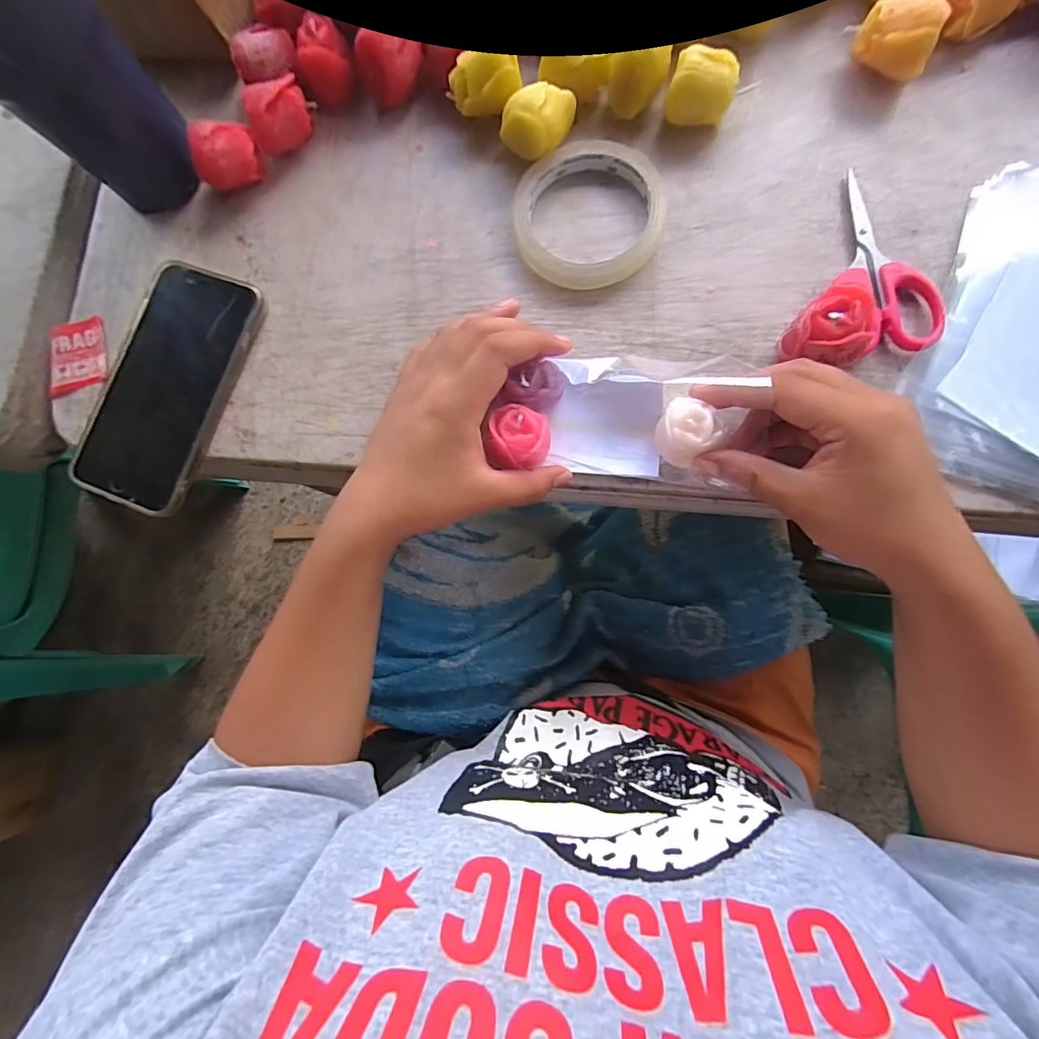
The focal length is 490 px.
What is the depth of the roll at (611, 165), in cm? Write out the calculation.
Edges: (512, 215), (665, 215)
Actual span: about 9.6 cm
Span in pixels = 665 - 512 = 153 px
Depth = focal length * actual span / span in pixels = 490 * 9.6 / 153 = 30.7 cm
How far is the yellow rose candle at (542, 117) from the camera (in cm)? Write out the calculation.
Edges: (537, 81), (537, 160)
Actual span: about 4.9 cm
Span in pixels = 160 - 81 = 79 px
Depth = focal length * actual span / span in pixels = 490 * 4.9 / 79 = 30.4 cm
